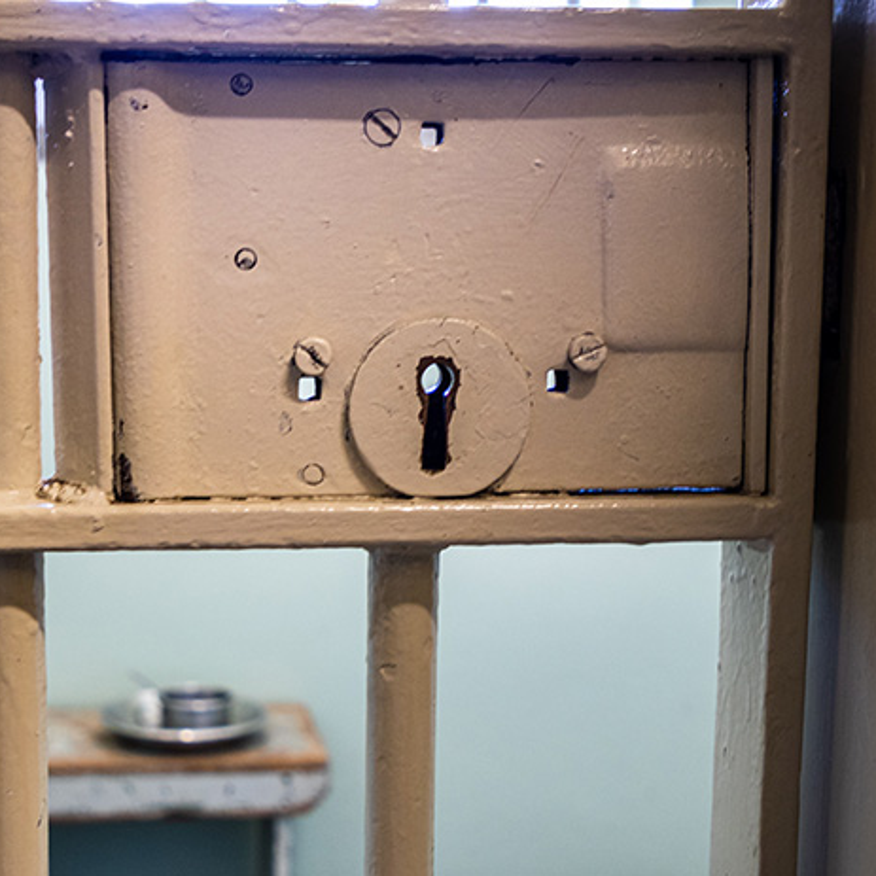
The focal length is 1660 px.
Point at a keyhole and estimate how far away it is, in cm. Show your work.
Location: (436, 409)
Edge pixels: (434, 473), (438, 356)
Apparent size = sqrt((438 - 434)**2 + (473 - 356)**2) = 117 px
Actual size ~ 4.0 cm
Depth = focal length * actual size / apparent size = 1660 * 4.0 / 117 = 56.8 cm
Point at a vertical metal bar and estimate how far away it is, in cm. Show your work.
Location: (80, 271)
Edge pixels: (72, 59), (84, 487)
Apparent size = sqrt((84 - 72)**2 + (487 - 59)**2) = 428 px
Actual size ~ 14.2 cm
Depth = focal length * actual size / apparent size = 1660 * 14.2 / 428 = 55.1 cm
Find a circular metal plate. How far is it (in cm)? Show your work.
Location: (468, 400)
Edge pixels: (350, 420), (530, 394)
Apparent size = sqrt((530 - 350)**2 + (420 - 394)**2) = 182 px
Actual size ~ 6.1 cm
Depth = focal length * actual size / apparent size = 1660 * 6.1 / 182 = 55.6 cm
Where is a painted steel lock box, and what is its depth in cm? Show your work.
Location: (430, 277)
Edge pixels: (112, 277), (753, 271)
Apparent size = sqrt((753 - 112)**2 + (277 - 271)**2) = 641 px
Actual size ~ 21.6 cm
Depth = focal length * actual size / apparent size = 1660 * 21.6 / 641 = 55.9 cm
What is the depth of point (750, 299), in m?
0.571
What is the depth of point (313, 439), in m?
0.562
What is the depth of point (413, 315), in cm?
56.2
